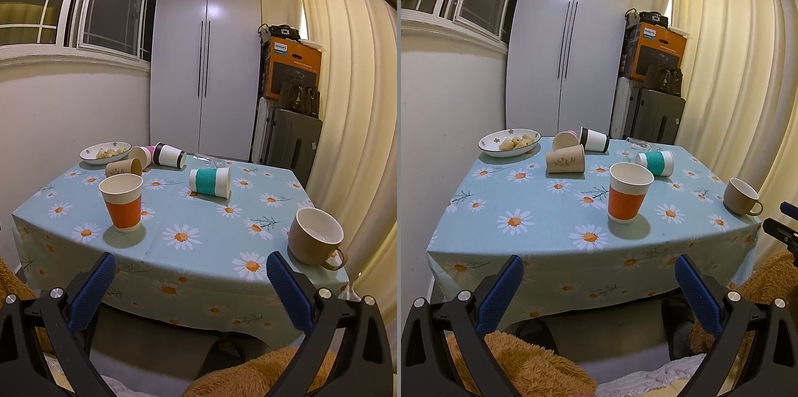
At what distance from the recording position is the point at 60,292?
0.058 m

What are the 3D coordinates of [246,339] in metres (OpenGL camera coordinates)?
(0.169, -0.469, -0.485)

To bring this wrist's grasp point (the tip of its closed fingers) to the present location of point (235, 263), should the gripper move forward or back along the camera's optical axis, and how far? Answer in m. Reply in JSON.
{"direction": "forward", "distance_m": 0.157}

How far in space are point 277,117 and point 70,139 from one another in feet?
4.271

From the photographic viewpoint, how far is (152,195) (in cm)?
44.6

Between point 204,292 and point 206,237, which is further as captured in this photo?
point 206,237

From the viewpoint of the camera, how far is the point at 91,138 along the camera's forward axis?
980 millimetres

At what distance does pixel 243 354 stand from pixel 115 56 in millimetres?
1744

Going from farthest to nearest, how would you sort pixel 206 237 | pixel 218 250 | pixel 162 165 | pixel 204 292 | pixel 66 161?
pixel 66 161
pixel 162 165
pixel 206 237
pixel 218 250
pixel 204 292

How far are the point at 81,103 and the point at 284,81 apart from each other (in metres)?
1.411

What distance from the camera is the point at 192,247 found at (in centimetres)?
31.3

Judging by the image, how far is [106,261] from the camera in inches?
3.72

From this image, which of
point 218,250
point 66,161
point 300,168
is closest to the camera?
point 218,250

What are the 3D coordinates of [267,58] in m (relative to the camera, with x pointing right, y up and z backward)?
(0.575, 1.134, -1.132)

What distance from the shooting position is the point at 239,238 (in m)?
0.338

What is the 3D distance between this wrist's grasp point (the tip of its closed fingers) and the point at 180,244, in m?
0.193

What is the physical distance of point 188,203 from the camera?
1.403 ft

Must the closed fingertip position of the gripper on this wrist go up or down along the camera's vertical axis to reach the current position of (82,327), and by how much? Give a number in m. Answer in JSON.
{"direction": "down", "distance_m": 0.017}

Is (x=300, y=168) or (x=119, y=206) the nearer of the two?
(x=119, y=206)

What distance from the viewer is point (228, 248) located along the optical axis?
315 millimetres

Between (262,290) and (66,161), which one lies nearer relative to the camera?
(262,290)

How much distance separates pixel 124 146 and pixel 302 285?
2.464 ft

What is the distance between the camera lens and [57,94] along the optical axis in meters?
0.614

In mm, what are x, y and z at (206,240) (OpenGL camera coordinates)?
(14, -75, -328)

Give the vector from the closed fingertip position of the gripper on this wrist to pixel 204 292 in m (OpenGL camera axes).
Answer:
(0.016, -0.116, -0.154)

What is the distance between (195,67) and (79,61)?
1073 mm

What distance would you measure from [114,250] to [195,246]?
0.140 metres
